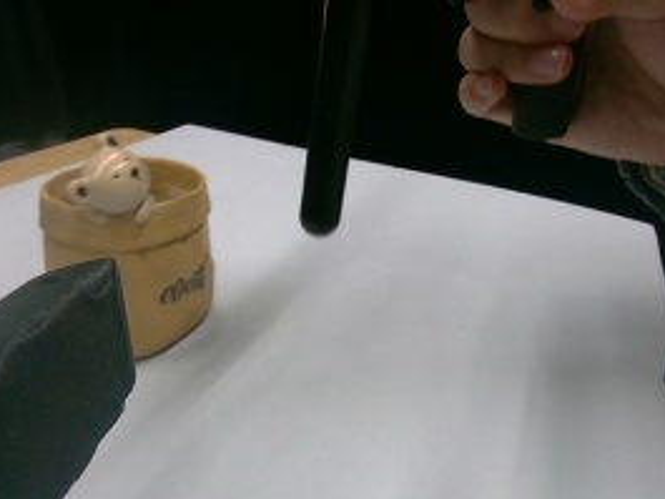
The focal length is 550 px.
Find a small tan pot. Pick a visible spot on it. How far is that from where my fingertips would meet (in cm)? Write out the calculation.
Where the fingertips would meet: at (410, 310), depth ≈ 11.2 cm
Small tan pot: at (149, 252), depth ≈ 24.7 cm
Ahead = object depth - fingertip depth = 24.7 - 11.2 = 13.5 cm
Right of the fingertips ≈ -10.6 cm
Down from the fingertips ≈ -2.4 cm
Distance = √(ahead² + right² + down²) = √(13.5² + (-10.6)² + (-2.4)²) = 17.3 cm
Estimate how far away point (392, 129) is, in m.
0.873
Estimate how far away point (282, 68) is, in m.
1.006
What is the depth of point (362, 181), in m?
0.527
